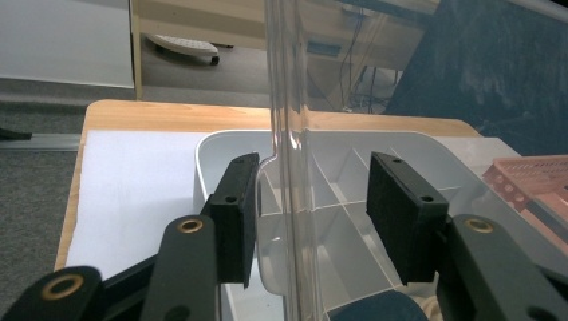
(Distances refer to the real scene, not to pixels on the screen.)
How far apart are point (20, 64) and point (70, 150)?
1.219 ft

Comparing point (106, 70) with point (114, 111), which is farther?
point (106, 70)

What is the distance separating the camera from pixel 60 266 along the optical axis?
0.735ft

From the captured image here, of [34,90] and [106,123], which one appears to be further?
[34,90]

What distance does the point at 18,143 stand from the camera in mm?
1001

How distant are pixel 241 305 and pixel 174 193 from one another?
0.128m

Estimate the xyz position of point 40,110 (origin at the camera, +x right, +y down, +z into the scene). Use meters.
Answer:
(-0.956, -0.196, 1.134)

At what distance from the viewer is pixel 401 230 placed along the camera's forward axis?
7.9 centimetres

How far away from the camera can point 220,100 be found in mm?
1504

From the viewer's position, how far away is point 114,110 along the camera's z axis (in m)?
0.377

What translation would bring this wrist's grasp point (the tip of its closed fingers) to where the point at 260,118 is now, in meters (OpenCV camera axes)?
(-0.047, -0.072, 0.348)

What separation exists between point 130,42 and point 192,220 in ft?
4.381

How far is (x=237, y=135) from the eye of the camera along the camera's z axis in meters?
0.261

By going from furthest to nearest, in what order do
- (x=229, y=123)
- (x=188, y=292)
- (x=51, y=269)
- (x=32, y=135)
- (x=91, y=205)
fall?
(x=32, y=135) > (x=51, y=269) > (x=229, y=123) > (x=91, y=205) > (x=188, y=292)

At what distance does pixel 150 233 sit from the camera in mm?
250

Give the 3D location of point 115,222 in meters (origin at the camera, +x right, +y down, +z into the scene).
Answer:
(-0.144, 0.054, 0.249)

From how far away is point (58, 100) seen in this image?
1202 mm

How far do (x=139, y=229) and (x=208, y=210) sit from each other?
211 mm

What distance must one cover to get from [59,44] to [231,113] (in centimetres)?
103.5

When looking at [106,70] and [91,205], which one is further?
[106,70]

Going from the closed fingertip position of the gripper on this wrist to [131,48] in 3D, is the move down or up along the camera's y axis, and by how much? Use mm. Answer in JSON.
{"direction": "up", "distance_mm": 465}

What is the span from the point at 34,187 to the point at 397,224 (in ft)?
3.796

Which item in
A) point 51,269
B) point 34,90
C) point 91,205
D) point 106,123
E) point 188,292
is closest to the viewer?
point 188,292

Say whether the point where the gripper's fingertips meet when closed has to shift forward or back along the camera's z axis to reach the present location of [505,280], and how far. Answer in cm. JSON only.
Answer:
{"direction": "back", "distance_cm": 6.2}

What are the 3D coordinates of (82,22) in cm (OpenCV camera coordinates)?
(-73.2, -50.3, 104.8)

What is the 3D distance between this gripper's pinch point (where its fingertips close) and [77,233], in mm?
221

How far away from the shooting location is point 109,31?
1105 mm
